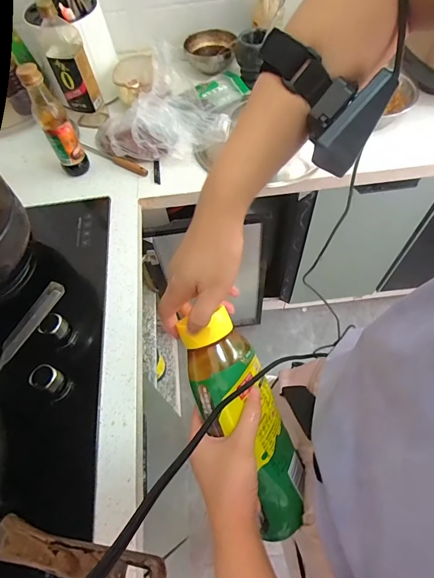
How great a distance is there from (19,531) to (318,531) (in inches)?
11.14

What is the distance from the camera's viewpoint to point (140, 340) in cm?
64.7

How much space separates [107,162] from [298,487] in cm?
80.6

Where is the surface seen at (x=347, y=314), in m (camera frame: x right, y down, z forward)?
(0.539, 0.104, 1.444)

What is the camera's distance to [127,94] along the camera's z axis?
0.893 m

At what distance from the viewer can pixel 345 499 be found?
11.39 inches

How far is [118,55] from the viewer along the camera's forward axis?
98.4 centimetres

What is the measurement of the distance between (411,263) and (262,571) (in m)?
1.246

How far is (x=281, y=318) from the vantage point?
1.500m

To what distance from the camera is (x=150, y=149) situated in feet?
2.676

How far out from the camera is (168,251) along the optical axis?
1.310 meters

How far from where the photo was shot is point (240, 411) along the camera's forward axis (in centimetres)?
32.8

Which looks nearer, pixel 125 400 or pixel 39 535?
pixel 39 535

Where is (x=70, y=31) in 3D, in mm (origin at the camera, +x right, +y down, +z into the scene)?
(-325, -572, 775)

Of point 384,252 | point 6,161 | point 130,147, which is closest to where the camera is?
point 130,147

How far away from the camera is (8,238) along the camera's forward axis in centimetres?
59.2

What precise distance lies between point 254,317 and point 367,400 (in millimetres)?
1087

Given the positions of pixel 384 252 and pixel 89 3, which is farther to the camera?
pixel 384 252

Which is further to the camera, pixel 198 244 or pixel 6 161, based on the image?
pixel 6 161

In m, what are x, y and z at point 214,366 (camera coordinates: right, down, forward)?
(-0.003, 0.074, 0.335)

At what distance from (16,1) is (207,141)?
588 mm

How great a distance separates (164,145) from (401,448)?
772 millimetres

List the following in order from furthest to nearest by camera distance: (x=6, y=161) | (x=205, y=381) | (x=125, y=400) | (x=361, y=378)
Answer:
(x=6, y=161), (x=125, y=400), (x=205, y=381), (x=361, y=378)
